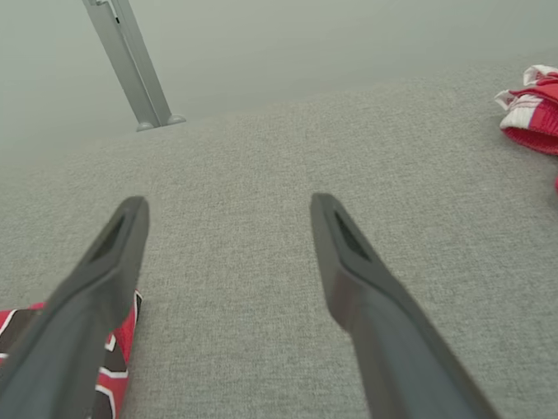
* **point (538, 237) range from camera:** 246 mm
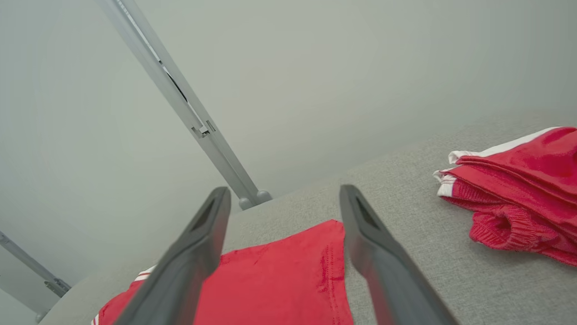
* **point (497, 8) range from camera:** 582 mm
